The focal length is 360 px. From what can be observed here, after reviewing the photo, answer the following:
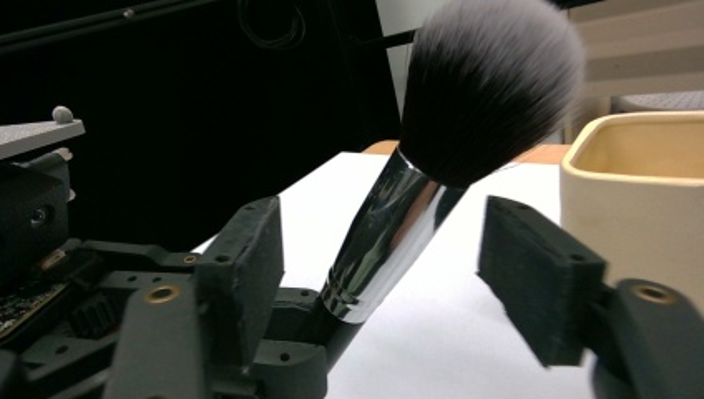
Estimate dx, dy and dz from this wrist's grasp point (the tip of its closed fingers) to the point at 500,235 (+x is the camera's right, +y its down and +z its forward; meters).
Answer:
(0.027, 0.002, -0.026)

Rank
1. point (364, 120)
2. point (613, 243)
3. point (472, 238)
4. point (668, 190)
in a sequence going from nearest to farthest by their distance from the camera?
point (668, 190), point (613, 243), point (472, 238), point (364, 120)

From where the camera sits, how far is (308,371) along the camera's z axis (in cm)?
10.4

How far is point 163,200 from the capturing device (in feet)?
4.004

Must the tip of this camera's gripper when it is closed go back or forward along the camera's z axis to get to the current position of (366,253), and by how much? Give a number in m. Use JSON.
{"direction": "back", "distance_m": 0.020}

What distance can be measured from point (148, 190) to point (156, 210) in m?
0.074

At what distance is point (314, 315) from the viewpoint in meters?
0.109

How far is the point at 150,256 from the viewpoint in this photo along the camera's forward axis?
0.149m

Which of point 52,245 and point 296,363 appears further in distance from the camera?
point 52,245

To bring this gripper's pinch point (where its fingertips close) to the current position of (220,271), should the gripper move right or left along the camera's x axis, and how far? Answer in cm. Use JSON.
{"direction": "left", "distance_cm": 3.4}

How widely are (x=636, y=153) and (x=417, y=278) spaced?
0.178 metres

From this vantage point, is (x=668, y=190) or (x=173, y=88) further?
(x=173, y=88)

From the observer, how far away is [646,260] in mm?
175

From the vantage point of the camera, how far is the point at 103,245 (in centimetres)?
15.3

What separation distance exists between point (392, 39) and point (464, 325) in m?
1.288

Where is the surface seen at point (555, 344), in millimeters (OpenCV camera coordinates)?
(40, 28, 70)

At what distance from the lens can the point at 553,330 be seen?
69 mm

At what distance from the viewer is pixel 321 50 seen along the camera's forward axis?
1559 millimetres

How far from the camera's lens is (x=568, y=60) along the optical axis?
0.065 meters

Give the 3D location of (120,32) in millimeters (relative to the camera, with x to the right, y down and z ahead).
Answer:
(-690, -497, 1069)

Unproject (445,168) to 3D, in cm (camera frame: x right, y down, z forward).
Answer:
(2.1, -0.7, 8.0)

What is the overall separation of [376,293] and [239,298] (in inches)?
1.58

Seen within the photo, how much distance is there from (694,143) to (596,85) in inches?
50.75

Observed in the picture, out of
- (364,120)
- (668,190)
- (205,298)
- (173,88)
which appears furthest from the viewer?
(364,120)

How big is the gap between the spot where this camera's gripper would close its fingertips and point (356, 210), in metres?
0.338

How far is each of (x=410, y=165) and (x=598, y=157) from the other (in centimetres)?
20.4

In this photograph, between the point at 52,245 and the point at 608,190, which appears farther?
the point at 608,190
